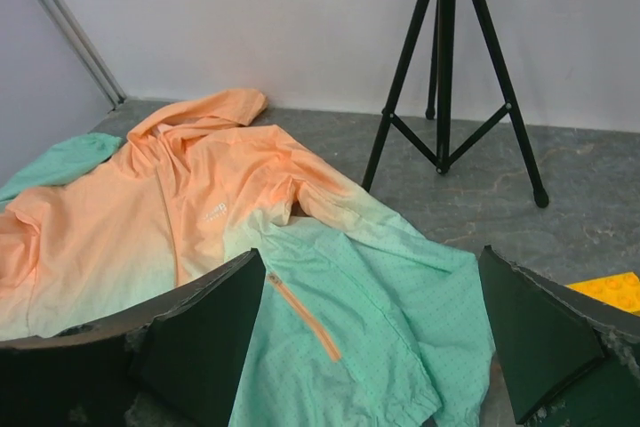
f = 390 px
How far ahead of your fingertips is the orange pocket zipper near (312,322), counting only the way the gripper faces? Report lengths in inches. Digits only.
4.0
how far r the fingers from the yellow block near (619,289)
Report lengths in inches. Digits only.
9.4
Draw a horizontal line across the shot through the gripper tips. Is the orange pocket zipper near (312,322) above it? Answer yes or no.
no
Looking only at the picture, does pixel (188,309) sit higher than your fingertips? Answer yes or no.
no
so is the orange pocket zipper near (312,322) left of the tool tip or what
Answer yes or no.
yes
